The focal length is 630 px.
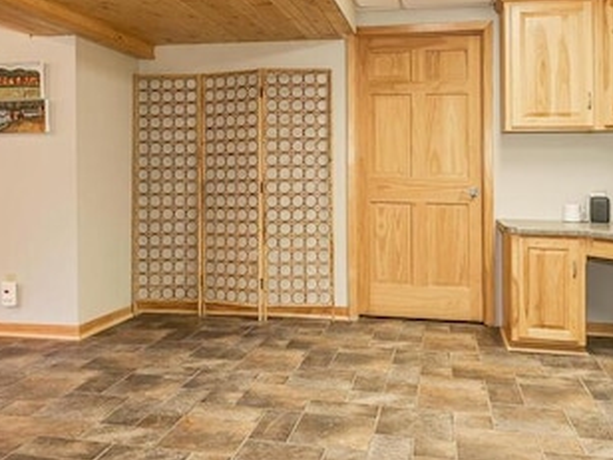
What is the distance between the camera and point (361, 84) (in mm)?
4860

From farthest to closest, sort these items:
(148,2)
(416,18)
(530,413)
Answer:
(416,18) > (148,2) > (530,413)

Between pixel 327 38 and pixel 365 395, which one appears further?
pixel 327 38

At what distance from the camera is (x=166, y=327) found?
15.8 ft

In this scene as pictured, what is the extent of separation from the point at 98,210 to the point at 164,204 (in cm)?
63

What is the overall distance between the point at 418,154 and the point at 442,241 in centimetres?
70

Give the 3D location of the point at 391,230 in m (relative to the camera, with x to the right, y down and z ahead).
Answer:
(0.66, -0.02, 4.93)

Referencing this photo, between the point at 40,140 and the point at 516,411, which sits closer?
the point at 516,411

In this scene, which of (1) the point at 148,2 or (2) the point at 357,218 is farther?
(2) the point at 357,218

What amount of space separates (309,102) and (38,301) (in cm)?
249

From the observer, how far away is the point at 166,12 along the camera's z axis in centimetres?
405

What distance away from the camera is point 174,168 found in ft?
16.9

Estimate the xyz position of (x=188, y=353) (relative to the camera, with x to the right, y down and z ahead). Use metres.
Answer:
(-0.77, 0.78, 4.13)

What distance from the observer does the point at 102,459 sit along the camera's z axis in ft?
8.69

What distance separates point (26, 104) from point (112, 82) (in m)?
0.70

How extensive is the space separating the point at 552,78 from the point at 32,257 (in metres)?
3.83

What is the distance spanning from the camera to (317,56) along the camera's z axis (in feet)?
16.0

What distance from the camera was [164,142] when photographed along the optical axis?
204 inches

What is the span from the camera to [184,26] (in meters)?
4.47

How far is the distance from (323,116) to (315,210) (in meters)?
0.75

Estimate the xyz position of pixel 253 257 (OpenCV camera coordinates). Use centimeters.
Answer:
(-43, 21, 510)

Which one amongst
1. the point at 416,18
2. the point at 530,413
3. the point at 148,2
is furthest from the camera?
the point at 416,18

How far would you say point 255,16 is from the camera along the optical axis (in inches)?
164
